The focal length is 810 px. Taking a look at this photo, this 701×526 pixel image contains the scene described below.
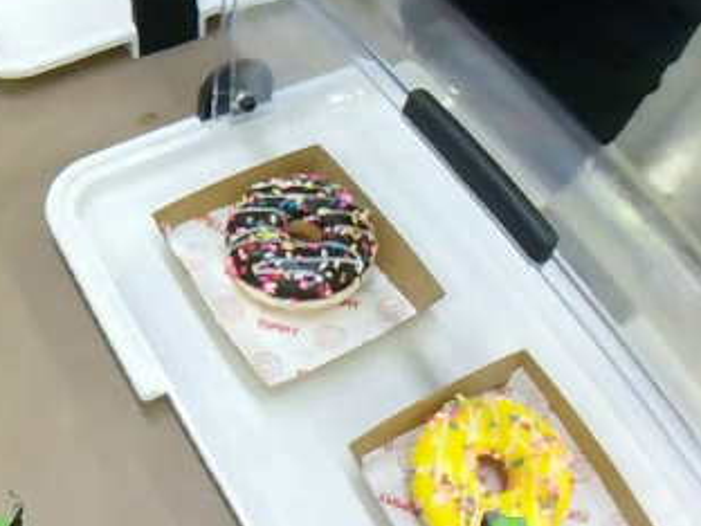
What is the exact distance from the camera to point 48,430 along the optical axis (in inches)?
17.28

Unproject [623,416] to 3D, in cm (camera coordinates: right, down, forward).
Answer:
(17.9, 9.6, 50.1)

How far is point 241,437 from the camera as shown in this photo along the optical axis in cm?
44.8

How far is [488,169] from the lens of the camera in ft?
1.071

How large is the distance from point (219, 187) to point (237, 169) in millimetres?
35

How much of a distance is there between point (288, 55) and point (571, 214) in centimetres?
26.7

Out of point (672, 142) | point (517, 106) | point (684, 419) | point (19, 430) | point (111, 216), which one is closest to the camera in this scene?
point (684, 419)

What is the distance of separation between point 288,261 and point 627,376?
23.2cm

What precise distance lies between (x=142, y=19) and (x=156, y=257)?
212mm

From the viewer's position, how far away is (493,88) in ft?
1.278

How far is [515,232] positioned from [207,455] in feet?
0.692

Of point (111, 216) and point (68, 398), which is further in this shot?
point (111, 216)

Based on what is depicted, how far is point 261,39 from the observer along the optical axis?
50.9cm

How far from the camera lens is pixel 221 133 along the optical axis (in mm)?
554

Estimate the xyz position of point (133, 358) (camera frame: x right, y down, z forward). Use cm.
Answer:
(-12.1, 5.4, 44.4)

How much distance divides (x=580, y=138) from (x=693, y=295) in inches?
3.84

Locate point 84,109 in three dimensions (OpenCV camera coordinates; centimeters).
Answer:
(-19.9, -11.9, 58.4)

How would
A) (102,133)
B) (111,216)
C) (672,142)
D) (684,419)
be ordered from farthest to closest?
(672,142), (102,133), (111,216), (684,419)

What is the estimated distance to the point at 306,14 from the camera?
0.409 metres

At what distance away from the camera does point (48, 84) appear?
0.594m

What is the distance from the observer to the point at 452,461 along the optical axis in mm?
424

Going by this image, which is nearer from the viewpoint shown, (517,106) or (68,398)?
(517,106)

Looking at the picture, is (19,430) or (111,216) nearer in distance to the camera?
(19,430)
